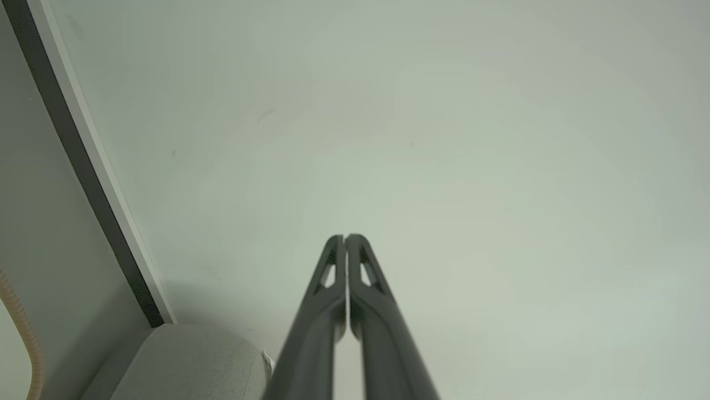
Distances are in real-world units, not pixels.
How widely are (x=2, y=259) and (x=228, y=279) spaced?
1.256 feet

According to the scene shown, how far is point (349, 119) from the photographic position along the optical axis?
53.9 centimetres

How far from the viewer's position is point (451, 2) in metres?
0.462

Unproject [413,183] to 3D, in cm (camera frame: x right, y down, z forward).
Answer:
(10.8, -2.9, 60.3)

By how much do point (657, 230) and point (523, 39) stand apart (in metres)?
0.500

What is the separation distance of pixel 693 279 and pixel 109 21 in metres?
1.242

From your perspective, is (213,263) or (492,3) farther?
(213,263)

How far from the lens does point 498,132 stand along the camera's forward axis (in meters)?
0.557

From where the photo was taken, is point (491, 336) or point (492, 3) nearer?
point (492, 3)

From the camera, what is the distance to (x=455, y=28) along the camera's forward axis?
47.8cm

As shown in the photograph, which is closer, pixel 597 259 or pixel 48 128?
pixel 48 128

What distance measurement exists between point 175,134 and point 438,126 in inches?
17.63

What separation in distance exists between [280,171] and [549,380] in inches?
38.62

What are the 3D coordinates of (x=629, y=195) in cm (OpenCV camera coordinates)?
(51.8, -0.8, 62.0)

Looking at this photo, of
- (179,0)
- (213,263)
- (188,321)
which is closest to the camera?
(179,0)

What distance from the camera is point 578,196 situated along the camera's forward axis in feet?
2.033

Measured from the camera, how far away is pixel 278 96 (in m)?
0.517

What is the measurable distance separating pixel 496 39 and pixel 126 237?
0.760 m

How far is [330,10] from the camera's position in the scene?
46.1 centimetres

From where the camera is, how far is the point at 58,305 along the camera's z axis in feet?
1.710

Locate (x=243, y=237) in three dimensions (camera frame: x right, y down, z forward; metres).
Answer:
(-0.231, 0.078, 0.656)

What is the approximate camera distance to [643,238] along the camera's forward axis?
0.669 m

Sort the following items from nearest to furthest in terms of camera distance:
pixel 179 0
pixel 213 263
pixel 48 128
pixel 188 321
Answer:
pixel 179 0 < pixel 48 128 < pixel 213 263 < pixel 188 321
